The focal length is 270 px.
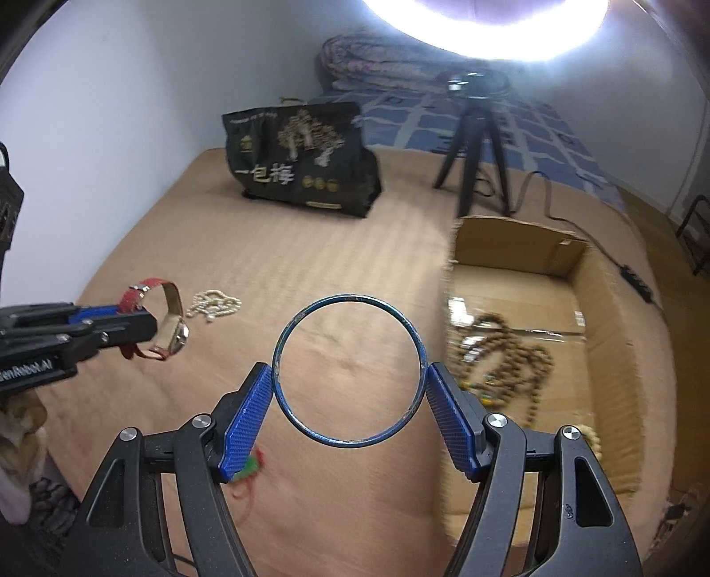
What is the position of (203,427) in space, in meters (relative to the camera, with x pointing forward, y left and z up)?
(0.069, 0.045, -0.041)

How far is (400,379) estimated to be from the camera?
21.9 cm

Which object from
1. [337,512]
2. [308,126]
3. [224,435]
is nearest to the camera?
[224,435]

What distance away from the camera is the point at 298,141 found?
30.4 centimetres

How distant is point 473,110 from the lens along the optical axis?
0.22 metres

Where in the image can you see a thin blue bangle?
(349,370)

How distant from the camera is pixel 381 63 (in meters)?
0.73

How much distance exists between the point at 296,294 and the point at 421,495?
0.23 m

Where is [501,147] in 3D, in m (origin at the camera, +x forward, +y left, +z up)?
(0.251, -0.179, 0.173)

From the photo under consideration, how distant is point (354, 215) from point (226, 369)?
9.61 inches

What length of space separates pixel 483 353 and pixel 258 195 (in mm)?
386

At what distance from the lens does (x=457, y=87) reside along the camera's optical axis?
0.21 m

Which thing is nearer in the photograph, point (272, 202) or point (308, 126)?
point (308, 126)

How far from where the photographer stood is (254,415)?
0.09 m

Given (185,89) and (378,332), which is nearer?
(378,332)

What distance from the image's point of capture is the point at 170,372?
0.24 metres

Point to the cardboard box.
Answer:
(598, 310)

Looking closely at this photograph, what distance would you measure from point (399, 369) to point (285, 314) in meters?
0.13

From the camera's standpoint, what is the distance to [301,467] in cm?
18.4
